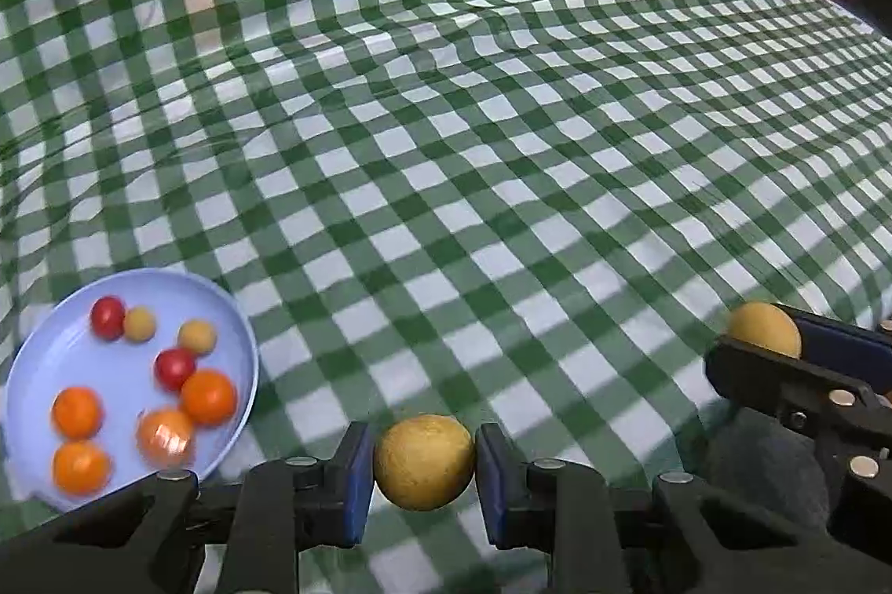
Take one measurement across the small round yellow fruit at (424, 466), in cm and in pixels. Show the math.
True size: about 2.4 cm
Opposite edges: (424, 415), (424, 510)
Apparent size = 510 - 415 = 95 px
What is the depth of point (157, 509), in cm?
7.9
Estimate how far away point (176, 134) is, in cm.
54.1
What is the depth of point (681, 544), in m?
0.074
